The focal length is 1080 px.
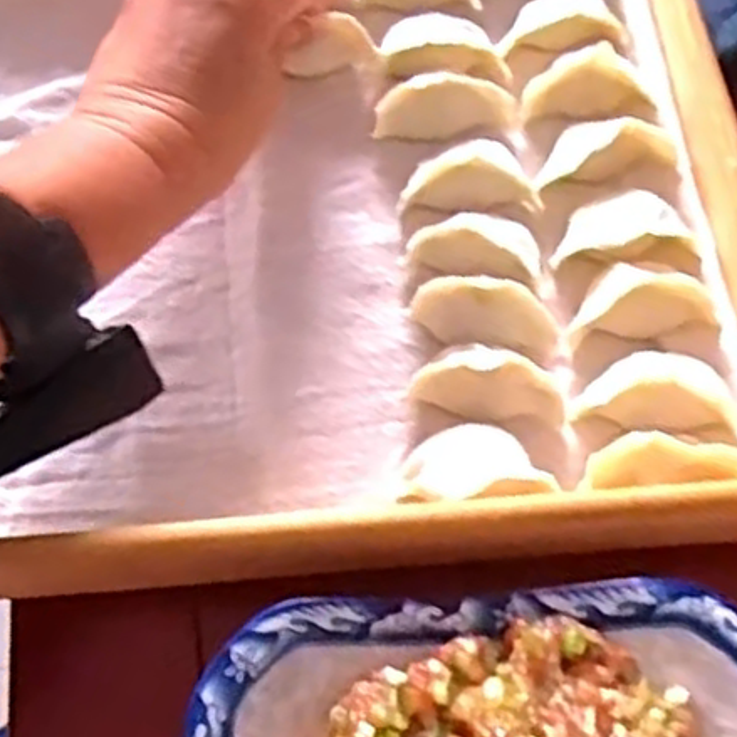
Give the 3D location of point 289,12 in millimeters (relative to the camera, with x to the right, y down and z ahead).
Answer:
(-29, -132, 390)

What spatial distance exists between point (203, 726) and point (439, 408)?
0.453ft

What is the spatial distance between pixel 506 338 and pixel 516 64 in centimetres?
14.2

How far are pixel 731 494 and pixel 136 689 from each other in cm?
21.2

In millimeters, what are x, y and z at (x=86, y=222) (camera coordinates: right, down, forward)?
(-91, -47, 340)

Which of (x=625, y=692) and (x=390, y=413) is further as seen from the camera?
(x=390, y=413)

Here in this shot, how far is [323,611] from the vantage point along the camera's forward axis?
1.129ft

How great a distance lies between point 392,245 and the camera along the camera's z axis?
434 millimetres

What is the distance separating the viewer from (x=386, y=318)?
0.42 metres

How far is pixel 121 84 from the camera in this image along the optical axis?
0.37 metres

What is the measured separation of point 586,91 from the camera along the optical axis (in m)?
0.45

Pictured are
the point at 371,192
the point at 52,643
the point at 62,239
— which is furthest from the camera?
the point at 371,192

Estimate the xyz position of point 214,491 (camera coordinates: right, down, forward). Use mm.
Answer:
(-55, 43, 382)

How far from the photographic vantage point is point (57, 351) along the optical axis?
353mm

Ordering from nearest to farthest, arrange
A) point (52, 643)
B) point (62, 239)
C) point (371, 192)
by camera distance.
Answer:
point (62, 239)
point (52, 643)
point (371, 192)

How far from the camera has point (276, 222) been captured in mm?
434

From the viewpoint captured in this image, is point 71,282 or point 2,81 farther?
point 2,81

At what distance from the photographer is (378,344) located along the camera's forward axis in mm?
414

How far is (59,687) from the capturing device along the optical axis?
1.223ft

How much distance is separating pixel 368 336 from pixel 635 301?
10.0 cm

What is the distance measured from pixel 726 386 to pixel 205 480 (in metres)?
0.19

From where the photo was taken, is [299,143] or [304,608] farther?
[299,143]

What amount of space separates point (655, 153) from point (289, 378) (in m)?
0.17
